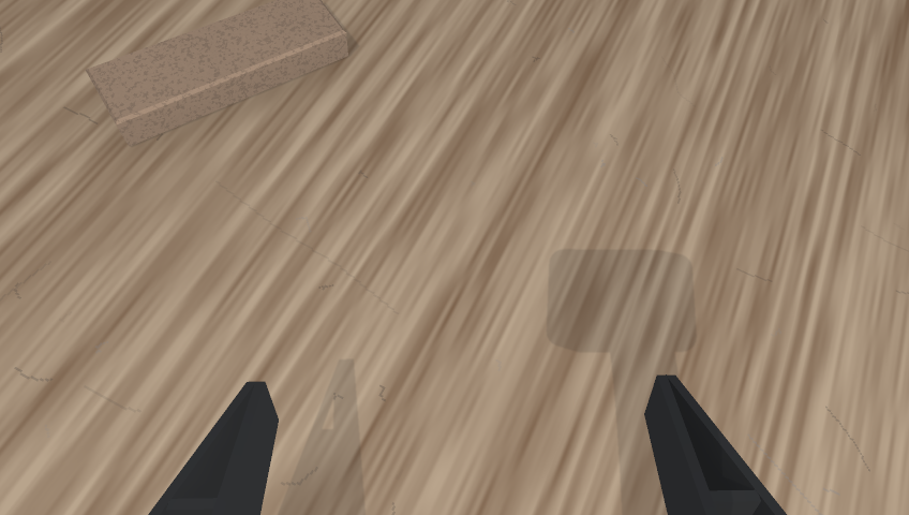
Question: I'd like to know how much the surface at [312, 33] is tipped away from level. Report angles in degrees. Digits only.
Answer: 0

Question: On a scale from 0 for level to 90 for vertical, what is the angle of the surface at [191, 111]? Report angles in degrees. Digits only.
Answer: 90

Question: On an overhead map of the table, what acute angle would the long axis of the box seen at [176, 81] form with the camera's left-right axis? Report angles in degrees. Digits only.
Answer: 34

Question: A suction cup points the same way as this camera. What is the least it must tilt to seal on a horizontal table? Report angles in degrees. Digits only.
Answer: 27

